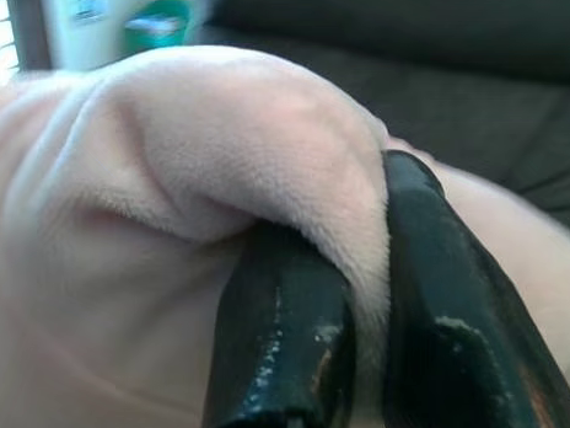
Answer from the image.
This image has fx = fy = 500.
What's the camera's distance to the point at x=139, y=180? 7.1 centimeters
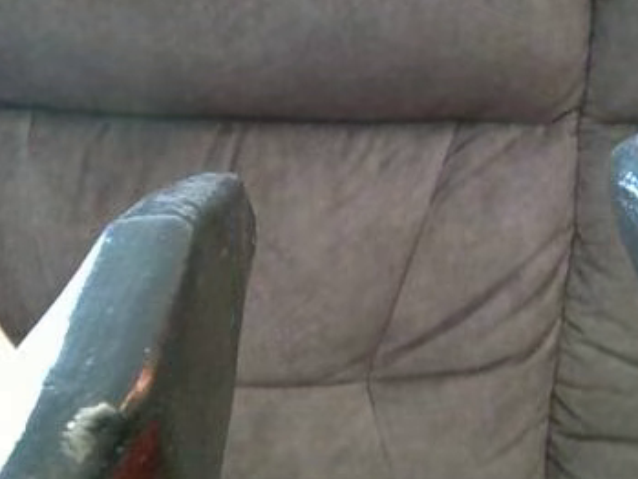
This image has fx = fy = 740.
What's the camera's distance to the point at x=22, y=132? 53.9 centimeters
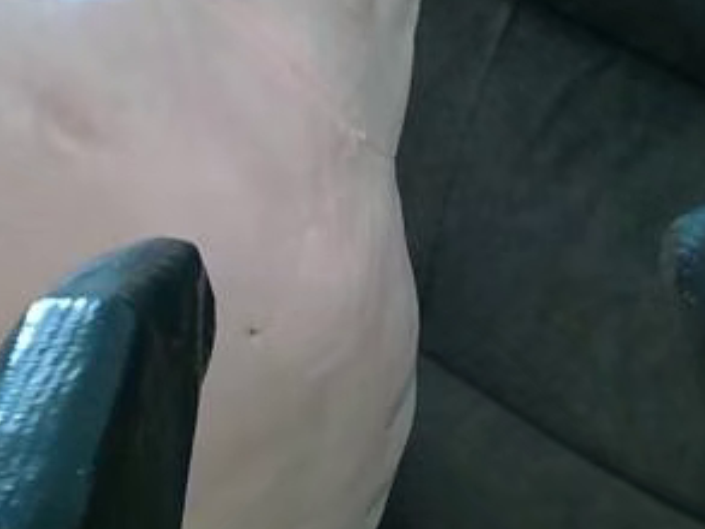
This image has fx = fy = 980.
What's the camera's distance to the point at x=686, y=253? 10.1 centimeters
